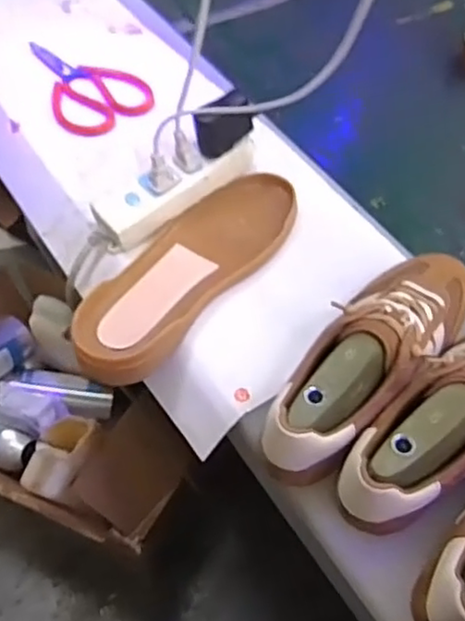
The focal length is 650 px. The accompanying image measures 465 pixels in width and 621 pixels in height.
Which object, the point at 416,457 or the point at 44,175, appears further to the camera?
the point at 44,175

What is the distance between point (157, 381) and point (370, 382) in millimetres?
200

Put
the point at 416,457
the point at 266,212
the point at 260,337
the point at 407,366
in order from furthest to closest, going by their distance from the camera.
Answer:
the point at 266,212 → the point at 260,337 → the point at 407,366 → the point at 416,457

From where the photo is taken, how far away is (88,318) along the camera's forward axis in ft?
1.800

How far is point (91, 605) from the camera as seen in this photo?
1.173 metres

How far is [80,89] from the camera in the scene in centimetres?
77.8

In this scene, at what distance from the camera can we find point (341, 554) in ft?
1.531

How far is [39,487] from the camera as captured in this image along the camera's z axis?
3.262 ft

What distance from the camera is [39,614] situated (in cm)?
119.7

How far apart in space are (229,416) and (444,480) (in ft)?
0.581

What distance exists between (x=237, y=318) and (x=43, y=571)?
0.891m

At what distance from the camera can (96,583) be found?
120.0cm

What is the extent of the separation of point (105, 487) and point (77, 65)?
0.639 metres

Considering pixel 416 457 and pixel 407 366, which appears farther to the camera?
pixel 407 366

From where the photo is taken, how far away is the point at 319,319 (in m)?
0.568

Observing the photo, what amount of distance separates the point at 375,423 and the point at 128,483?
2.389 ft

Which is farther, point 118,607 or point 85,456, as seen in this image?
point 118,607

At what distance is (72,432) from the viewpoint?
3.363 feet

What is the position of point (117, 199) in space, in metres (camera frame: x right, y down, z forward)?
(-0.108, -0.105, 0.629)

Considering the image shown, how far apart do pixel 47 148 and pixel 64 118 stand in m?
0.051

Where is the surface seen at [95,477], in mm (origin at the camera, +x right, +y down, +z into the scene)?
(-222, 272, 1048)

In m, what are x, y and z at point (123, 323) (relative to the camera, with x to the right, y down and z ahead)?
(-0.092, 0.012, 0.554)

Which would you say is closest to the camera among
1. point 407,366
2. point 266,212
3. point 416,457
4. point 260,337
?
point 416,457
